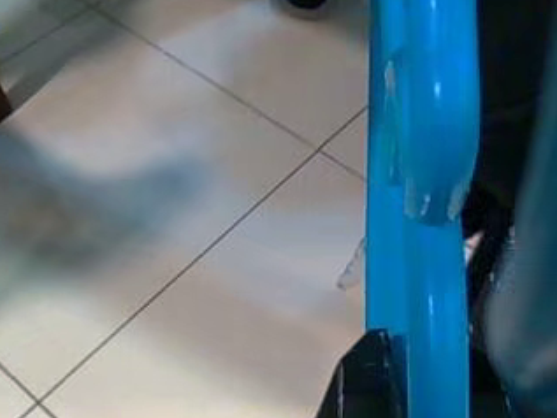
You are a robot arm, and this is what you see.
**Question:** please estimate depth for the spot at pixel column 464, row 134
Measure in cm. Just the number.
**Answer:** 6.5

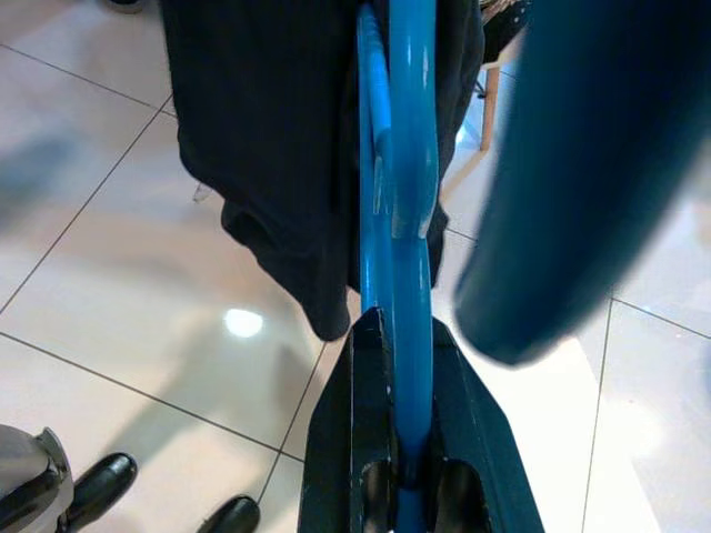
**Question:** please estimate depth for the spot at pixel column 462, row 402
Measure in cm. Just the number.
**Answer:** 7.2

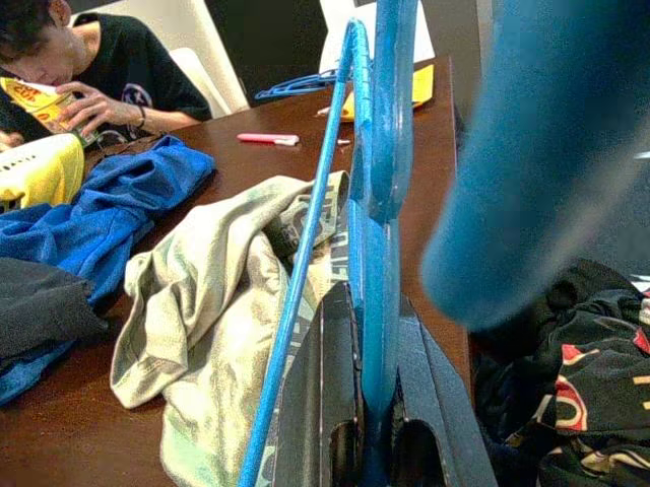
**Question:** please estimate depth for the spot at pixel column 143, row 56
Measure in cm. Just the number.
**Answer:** 100.3

